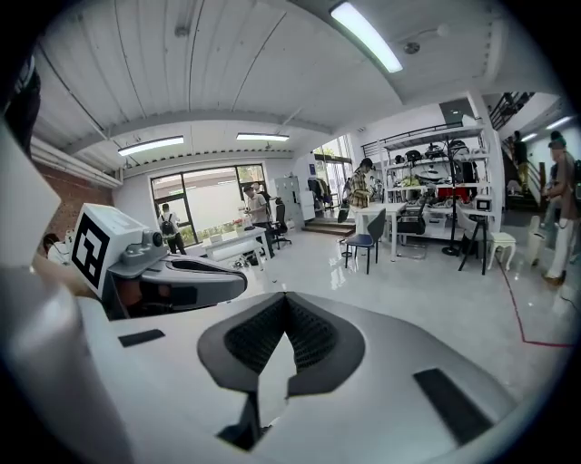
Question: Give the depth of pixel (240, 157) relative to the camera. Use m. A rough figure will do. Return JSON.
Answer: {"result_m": 3.76}

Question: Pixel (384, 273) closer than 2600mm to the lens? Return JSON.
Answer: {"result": true}

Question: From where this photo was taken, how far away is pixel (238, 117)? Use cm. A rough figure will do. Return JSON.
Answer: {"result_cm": 192}

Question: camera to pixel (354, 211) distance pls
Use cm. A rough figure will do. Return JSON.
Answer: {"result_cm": 210}

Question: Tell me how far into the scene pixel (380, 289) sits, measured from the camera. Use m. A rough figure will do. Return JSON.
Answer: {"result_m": 1.27}

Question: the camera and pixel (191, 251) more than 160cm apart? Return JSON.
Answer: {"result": true}

